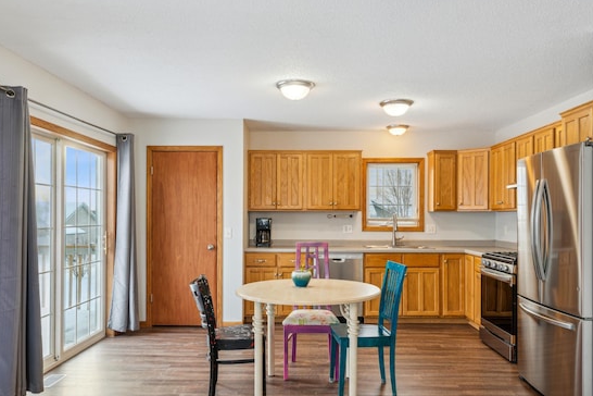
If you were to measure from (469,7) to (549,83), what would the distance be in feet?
6.11

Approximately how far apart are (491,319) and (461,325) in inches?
42.8

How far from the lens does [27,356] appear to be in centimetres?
322

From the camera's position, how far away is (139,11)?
2.65 m

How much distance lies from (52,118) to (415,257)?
404 centimetres

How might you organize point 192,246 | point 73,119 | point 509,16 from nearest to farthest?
1. point 509,16
2. point 73,119
3. point 192,246

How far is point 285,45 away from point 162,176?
2899 mm

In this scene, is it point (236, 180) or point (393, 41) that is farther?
point (236, 180)

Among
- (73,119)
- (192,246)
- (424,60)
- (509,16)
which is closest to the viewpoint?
(509,16)

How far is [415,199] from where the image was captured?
20.7 feet

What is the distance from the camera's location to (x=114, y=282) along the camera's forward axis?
16.5ft

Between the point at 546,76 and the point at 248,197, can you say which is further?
the point at 248,197

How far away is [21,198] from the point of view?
123 inches

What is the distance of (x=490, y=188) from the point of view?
5679mm

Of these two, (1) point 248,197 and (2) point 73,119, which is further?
(1) point 248,197

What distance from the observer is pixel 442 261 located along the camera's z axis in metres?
5.60

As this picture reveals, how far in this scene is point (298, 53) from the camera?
3.31 metres

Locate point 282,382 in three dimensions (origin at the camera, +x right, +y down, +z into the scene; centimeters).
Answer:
(-10, 142, 363)

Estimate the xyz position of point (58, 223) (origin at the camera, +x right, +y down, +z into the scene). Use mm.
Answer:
(-2042, 220, 4081)

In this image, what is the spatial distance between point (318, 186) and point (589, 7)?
3.76m

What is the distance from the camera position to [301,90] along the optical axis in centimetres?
394

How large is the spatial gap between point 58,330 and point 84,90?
83.3 inches

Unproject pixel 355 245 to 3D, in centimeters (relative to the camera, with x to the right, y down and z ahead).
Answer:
(76, 60, 603)
